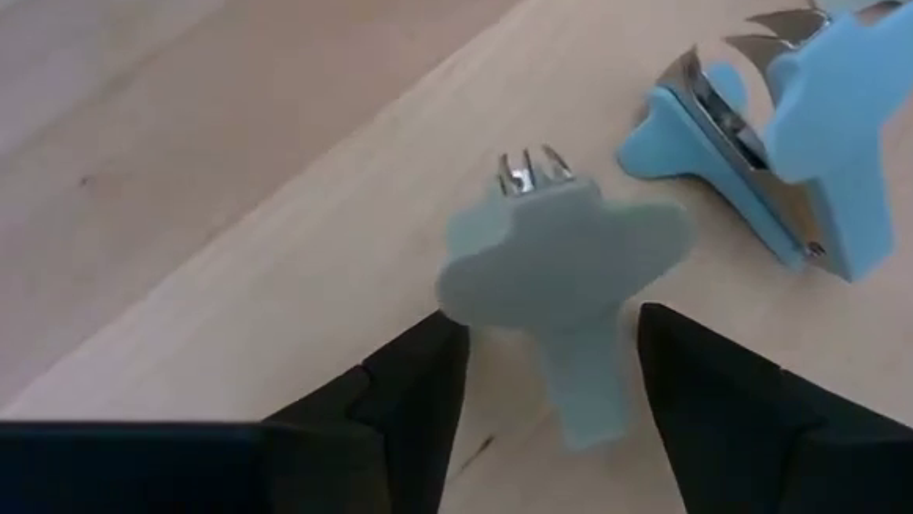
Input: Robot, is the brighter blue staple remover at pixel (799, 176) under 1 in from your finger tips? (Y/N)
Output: N
